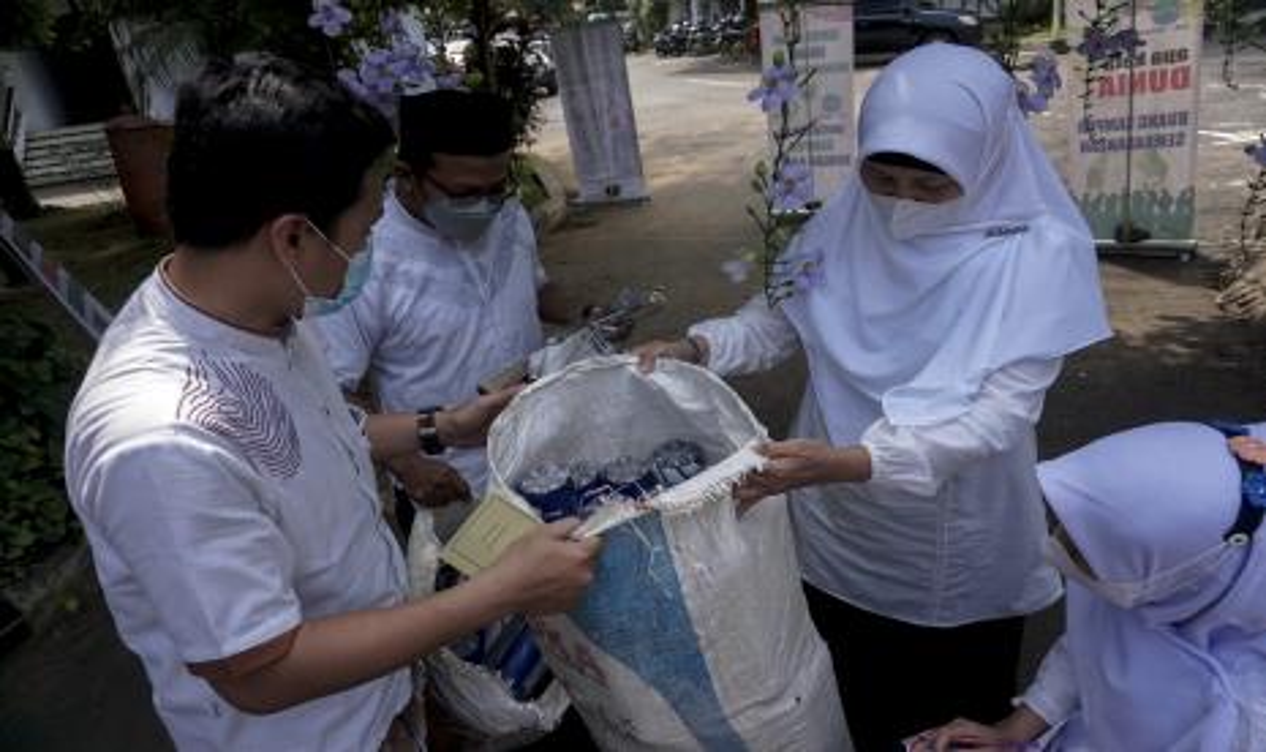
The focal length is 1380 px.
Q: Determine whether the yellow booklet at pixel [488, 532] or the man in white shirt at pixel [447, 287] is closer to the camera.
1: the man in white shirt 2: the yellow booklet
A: 2
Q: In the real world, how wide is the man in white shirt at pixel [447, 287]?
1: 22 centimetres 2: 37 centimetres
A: 2
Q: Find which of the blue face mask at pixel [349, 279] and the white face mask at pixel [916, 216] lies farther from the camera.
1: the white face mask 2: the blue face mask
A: 1
